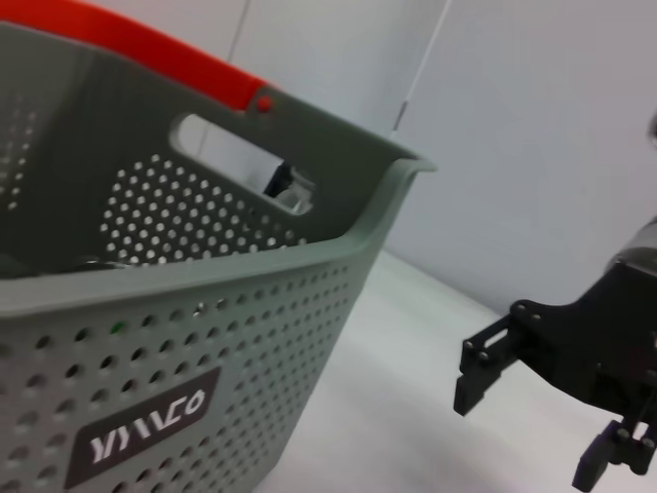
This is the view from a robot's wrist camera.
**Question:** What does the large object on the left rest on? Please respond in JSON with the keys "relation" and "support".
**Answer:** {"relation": "on", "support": "white surface"}

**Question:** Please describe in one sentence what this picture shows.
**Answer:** The picture shows a grey-green perforated plastic basket with a red handle on a white surface, with a black robotic gripper to its right.

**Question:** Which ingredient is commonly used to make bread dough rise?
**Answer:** Yeast.

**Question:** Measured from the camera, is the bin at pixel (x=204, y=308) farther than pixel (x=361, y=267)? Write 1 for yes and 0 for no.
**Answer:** 0

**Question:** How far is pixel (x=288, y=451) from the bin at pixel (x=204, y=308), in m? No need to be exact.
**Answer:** approximately 0.22 meters

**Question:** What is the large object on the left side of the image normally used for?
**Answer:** It is normally used for holding and carrying items.

